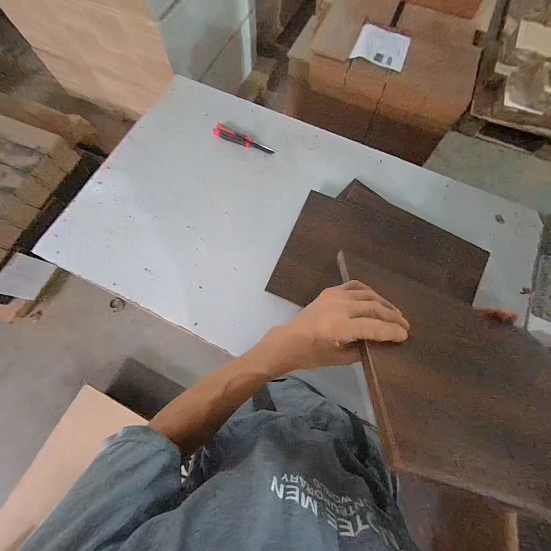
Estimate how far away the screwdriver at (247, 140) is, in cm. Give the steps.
Opposite edges: (213, 127), (271, 154)
Physical span across the line of sight ≈ 19.0 cm
Span in pixels = √((271 − 213)² + (154 − 127)²) = 64 px
Focal length ≈ 250 px
Depth = focal length × physical span / span in pixels = 250 × 19.0 / 64 = 74.2 cm
